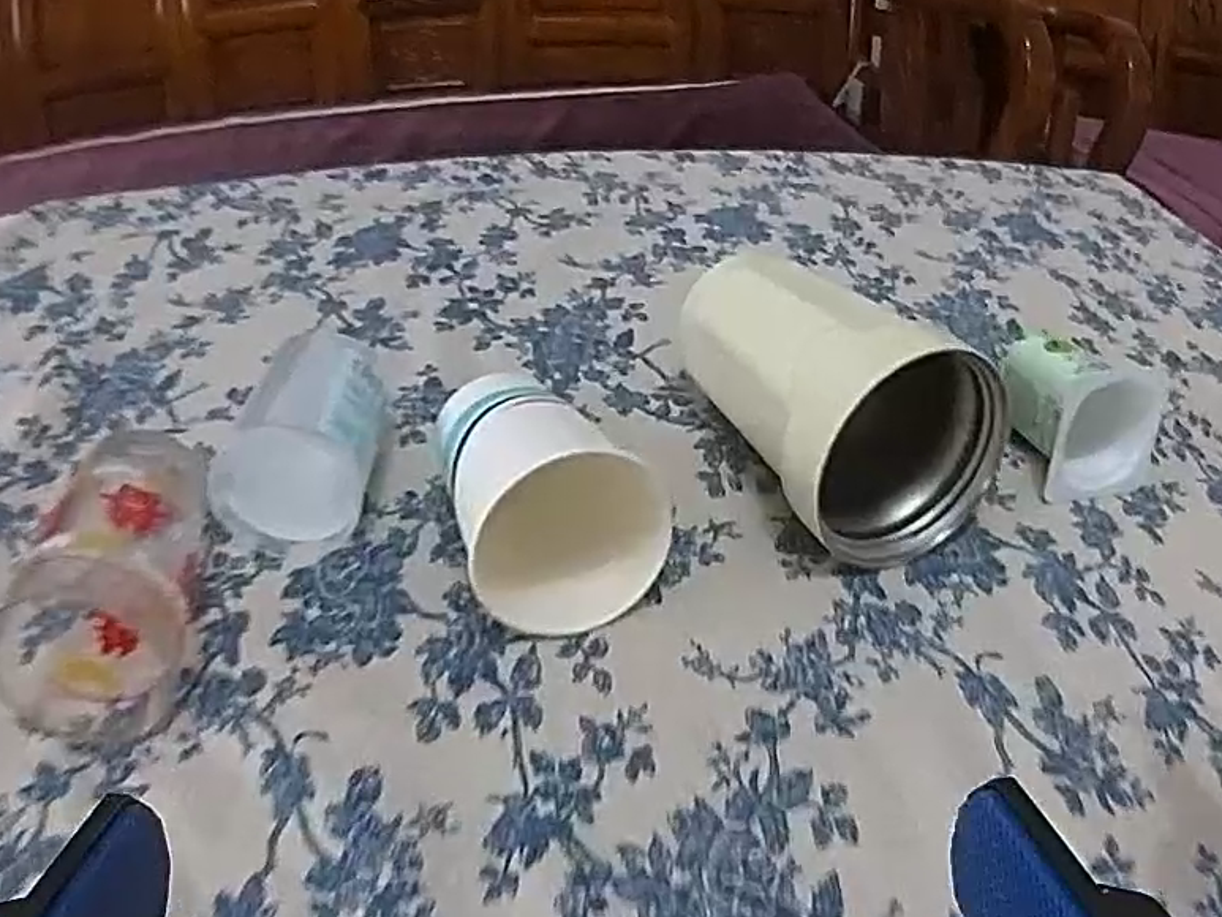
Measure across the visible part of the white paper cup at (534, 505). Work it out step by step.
Physical size ≈ 6.7 cm
Edge pixels: (458, 524), (657, 475)
Apparent size = sqrt((657 - 458)^2 + (524 - 475)^2) = 205 px
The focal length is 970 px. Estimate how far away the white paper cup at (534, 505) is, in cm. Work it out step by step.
Distance = focal length * physical size / apparent size = 970 * 6.7 / 205 = 31.7 cm
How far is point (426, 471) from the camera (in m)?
0.403
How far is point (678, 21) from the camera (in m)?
1.223
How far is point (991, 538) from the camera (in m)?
0.371
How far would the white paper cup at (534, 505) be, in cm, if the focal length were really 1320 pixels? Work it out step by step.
Distance = focal length * physical size / apparent size = 1320 * 6.7 / 205 = 43.1 cm
